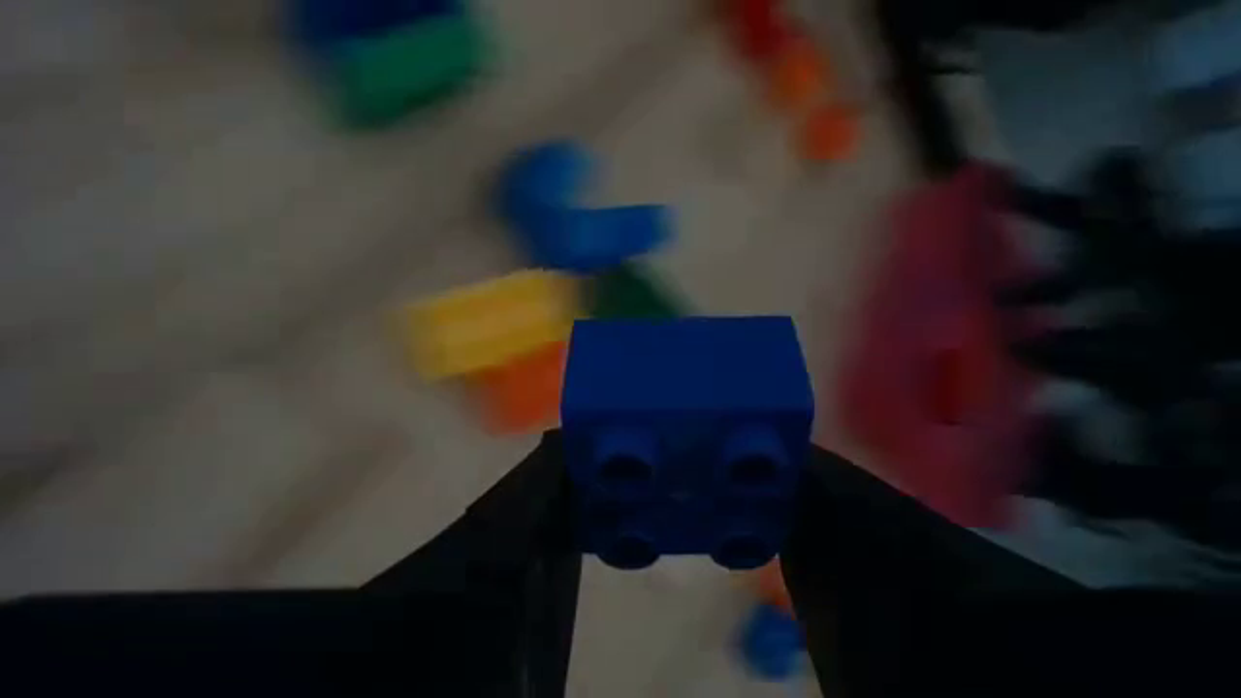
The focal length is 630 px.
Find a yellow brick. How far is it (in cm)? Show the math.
Location: (479, 326)
Opposite edges: (482, 284), (503, 361)
Apparent span = sqrt((503 - 482)^2 + (361 - 284)^2) = 80 px
Actual span: about 3.2 cm
Distance from the camera = focal length * actual span / apparent span = 630 * 3.2 / 80 = 25.2 cm
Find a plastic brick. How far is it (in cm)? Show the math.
Location: (687, 400)
Opposite edges: (565, 442), (807, 442)
Apparent span = 807 - 565 = 242 px
Actual span: about 3.2 cm
Distance from the camera = focal length * actual span / apparent span = 630 * 3.2 / 242 = 8.3 cm
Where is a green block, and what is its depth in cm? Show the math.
Location: (627, 293)
Opposite edges: (588, 290), (668, 290)
Apparent span = 668 - 588 = 80 px
Actual span: about 4.0 cm
Distance from the camera = focal length * actual span / apparent span = 630 * 4.0 / 80 = 31.5 cm
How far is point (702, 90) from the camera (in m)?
0.38
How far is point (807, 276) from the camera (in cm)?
44.2
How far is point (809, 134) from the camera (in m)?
0.45
